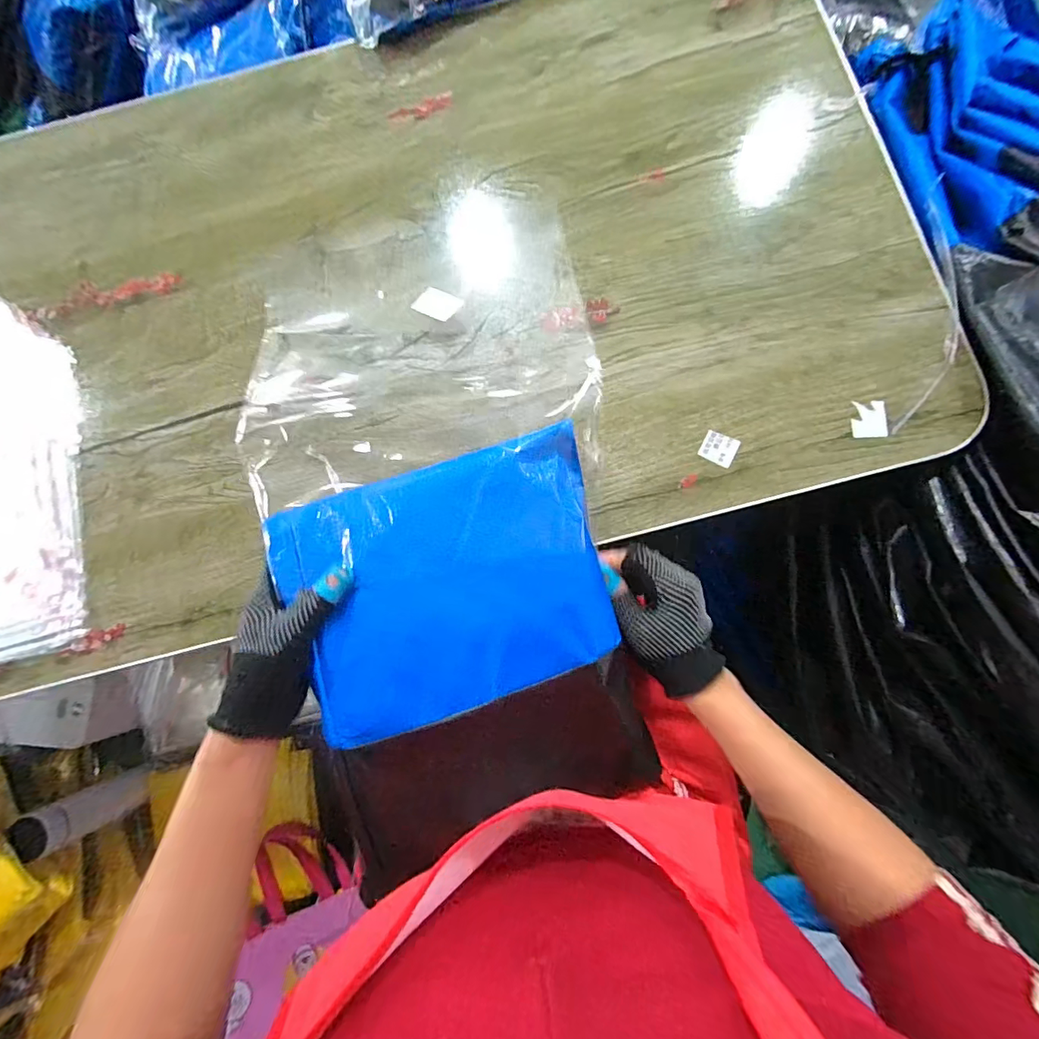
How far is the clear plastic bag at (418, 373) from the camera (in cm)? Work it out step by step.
Endpoints: (250, 371), (602, 371)
Actual span ≈ 30.8 cm
Span in the image = 602 - 250 = 352 px
Focal length ≈ 470 px
Distance = focal length · actual span / span in the image = 470 · 30.8 / 352 = 41.1 cm
